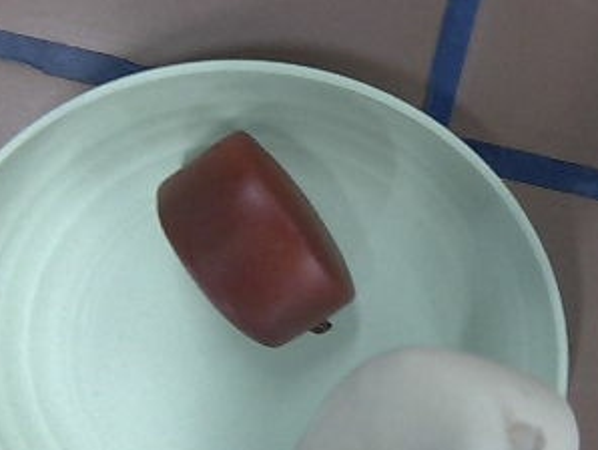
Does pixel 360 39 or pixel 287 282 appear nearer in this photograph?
pixel 287 282

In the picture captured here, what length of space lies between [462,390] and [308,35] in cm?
13.4

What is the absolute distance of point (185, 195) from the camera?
259mm

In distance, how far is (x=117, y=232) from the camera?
29.9cm

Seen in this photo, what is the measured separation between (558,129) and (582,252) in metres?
0.04

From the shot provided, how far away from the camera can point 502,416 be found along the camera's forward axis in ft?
0.61

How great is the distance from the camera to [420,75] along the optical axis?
28.5 centimetres

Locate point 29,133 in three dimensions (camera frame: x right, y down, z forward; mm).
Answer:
(-74, -25, 267)

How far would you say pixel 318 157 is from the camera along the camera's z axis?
288 mm

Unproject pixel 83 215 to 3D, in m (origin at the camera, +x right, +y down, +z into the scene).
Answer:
(-0.066, -0.003, 0.296)

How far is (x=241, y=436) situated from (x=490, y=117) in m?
0.13

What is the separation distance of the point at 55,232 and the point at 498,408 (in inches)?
6.42

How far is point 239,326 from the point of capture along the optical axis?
0.896 feet

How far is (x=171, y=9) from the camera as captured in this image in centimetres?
28.5

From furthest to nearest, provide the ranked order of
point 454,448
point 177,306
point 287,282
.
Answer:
point 177,306 → point 287,282 → point 454,448

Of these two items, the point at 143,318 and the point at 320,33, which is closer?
the point at 320,33

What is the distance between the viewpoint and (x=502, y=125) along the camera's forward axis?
0.945 ft

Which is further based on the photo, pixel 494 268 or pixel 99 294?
pixel 99 294

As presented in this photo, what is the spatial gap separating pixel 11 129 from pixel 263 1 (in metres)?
0.09

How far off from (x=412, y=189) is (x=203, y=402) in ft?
0.33

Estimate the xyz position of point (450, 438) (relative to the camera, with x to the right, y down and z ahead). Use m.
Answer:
(0.030, 0.043, 0.184)

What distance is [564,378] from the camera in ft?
0.92

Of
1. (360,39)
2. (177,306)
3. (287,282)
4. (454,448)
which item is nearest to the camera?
(454,448)
